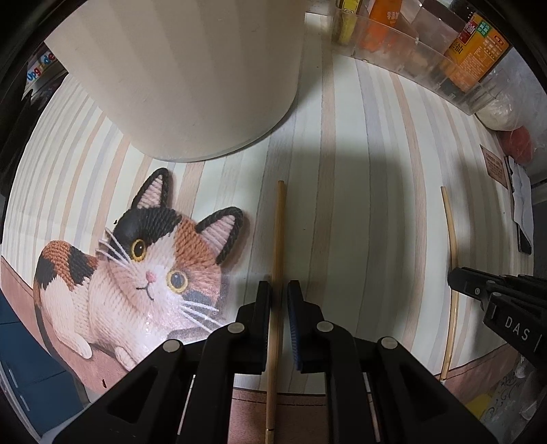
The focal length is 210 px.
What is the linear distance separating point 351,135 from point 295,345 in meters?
0.155

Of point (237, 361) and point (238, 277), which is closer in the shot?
point (237, 361)

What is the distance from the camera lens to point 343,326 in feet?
0.419

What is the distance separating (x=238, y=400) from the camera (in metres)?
0.116

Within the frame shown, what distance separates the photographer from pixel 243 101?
0.099 metres

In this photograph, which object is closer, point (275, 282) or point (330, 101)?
point (275, 282)

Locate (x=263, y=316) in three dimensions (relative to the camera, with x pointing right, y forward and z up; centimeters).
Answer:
(-0.5, 9.0, -3.8)

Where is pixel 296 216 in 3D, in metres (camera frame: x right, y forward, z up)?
(0.014, 0.138, 0.010)

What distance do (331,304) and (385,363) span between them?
0.075 m

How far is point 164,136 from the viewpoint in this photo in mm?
106

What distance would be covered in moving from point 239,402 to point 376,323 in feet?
0.386

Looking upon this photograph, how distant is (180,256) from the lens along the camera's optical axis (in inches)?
5.15

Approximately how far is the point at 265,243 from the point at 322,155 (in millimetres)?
77

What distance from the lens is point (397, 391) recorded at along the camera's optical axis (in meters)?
0.042

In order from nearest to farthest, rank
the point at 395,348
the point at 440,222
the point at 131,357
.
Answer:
the point at 395,348, the point at 131,357, the point at 440,222

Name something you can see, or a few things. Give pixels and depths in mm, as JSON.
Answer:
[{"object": "printed cat", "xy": [147, 266], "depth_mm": 129}, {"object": "striped mat", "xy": [358, 212], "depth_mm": 140}, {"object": "large cream container", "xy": [191, 78], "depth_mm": 69}]

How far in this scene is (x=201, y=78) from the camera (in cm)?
7.1

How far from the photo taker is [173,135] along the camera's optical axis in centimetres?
10.6
